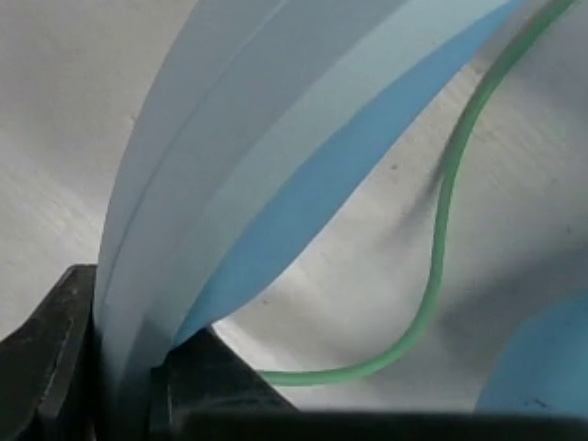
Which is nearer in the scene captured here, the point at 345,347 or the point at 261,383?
the point at 261,383

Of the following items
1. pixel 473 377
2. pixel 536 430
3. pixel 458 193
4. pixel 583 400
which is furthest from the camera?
pixel 473 377

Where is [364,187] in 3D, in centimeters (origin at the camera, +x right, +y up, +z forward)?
(2.0, 1.0, 22.5)

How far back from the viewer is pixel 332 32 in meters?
0.08

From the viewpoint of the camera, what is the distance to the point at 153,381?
9.2cm

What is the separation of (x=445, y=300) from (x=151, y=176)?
0.528ft

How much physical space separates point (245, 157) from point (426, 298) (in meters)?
0.17

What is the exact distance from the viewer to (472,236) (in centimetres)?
23.6

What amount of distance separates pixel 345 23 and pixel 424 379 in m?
0.19

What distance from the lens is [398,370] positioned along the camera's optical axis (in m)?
0.25

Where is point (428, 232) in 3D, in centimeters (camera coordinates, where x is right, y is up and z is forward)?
(3.9, -0.4, 23.3)

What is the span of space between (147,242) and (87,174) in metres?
0.12

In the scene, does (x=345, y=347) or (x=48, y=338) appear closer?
(x=48, y=338)

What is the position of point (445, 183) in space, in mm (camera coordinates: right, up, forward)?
(43, 11, 228)

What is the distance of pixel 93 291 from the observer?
0.12 meters

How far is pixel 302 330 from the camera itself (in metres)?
0.24

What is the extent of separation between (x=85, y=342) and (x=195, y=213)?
2.9cm

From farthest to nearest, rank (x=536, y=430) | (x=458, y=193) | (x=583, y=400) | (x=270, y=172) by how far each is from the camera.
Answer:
(x=458, y=193)
(x=583, y=400)
(x=270, y=172)
(x=536, y=430)

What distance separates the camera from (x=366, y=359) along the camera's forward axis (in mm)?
245

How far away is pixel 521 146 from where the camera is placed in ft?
0.75

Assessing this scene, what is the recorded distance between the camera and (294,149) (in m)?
0.09

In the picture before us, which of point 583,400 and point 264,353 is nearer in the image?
point 583,400

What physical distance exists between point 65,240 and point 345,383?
0.332ft
